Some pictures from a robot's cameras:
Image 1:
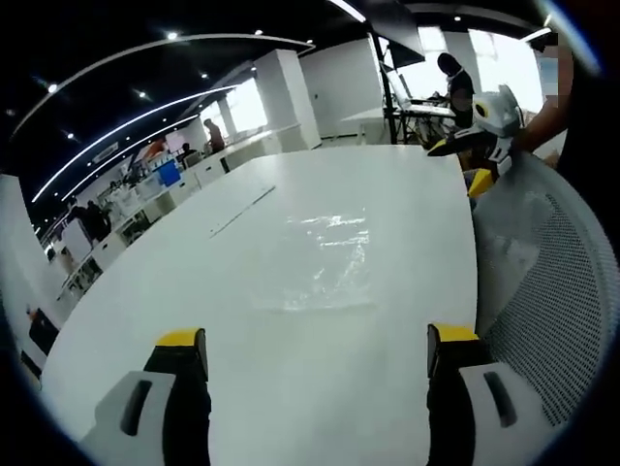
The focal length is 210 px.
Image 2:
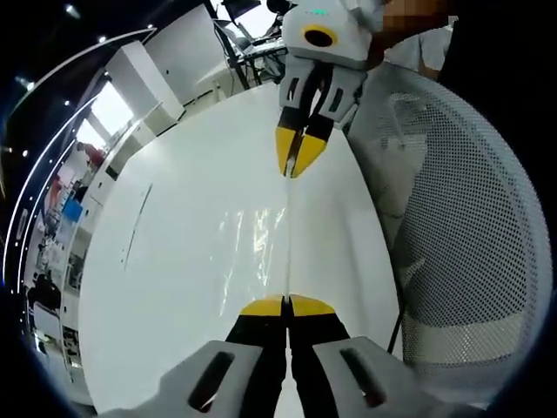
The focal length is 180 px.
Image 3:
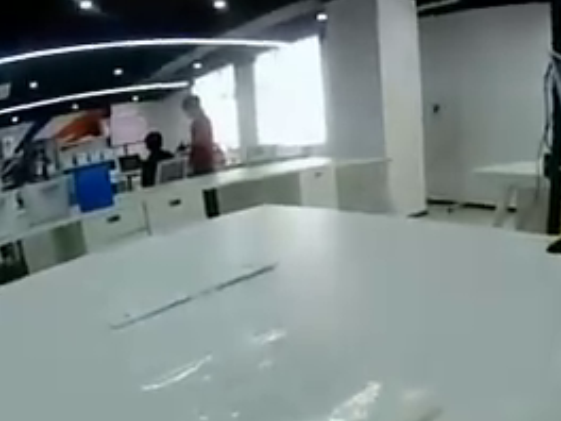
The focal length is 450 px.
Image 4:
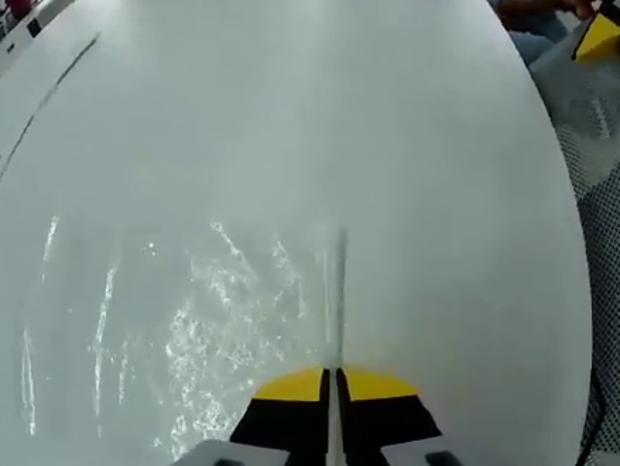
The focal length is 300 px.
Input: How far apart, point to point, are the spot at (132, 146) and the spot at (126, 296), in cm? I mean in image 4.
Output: 11.5 cm.
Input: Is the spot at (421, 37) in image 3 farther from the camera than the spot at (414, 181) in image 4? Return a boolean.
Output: True
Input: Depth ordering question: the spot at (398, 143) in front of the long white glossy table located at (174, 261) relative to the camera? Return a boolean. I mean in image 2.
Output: True
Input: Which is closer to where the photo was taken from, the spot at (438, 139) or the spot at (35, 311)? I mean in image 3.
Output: The spot at (35, 311).
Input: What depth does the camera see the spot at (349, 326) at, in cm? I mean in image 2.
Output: 17.0 cm.
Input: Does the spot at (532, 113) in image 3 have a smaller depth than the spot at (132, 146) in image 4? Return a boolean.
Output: False
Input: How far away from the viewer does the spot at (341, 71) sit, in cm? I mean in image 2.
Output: 13.5 cm.
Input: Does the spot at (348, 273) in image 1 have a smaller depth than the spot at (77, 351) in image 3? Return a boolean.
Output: True
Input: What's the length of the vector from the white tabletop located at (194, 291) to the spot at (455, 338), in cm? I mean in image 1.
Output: 41.4 cm.
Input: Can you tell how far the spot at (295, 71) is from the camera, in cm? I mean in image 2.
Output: 15.0 cm.
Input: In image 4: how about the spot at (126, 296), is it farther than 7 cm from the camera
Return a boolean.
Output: True
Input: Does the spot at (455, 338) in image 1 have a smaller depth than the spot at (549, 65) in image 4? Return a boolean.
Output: True
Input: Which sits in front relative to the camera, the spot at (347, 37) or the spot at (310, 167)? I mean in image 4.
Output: The spot at (310, 167).
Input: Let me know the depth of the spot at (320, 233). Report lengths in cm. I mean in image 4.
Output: 15.5 cm.
